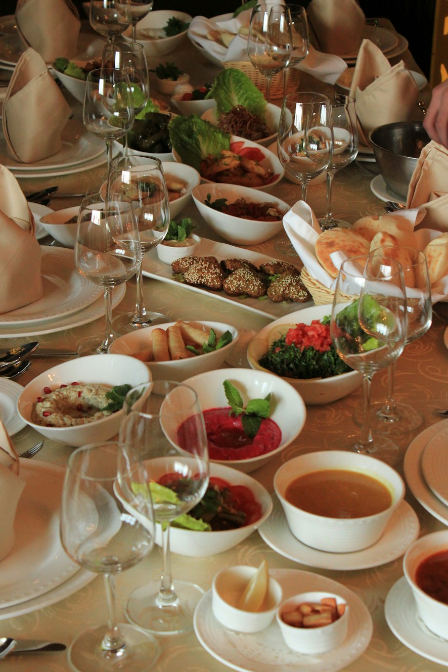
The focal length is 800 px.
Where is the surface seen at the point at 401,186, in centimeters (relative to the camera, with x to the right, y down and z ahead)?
(45, -38, 204)

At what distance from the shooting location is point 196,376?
131cm

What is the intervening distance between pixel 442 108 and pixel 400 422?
1064 mm

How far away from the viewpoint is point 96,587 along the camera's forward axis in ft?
3.23

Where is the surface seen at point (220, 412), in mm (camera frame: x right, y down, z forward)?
(-5, 122, 1280)

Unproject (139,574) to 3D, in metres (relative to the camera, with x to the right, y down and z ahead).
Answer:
(-0.11, 0.30, 1.00)

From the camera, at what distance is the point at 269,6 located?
265cm

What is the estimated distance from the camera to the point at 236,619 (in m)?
0.87

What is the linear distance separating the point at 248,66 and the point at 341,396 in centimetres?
167

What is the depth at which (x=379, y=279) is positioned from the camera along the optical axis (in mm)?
1139

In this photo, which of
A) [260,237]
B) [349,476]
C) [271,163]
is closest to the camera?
[349,476]

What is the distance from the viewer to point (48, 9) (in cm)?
293

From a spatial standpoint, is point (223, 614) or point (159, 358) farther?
point (159, 358)

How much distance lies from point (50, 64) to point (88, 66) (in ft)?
0.89

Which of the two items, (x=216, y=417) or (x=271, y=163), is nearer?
(x=216, y=417)

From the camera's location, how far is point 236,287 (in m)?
1.65

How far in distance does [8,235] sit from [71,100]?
1.41 m

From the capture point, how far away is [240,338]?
1.54 metres

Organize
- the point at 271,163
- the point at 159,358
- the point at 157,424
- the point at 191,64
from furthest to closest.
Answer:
the point at 191,64
the point at 271,163
the point at 159,358
the point at 157,424

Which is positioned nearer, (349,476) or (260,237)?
(349,476)

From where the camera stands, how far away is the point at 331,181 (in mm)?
2009

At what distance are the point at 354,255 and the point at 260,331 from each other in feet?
0.79

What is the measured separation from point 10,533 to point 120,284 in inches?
28.0
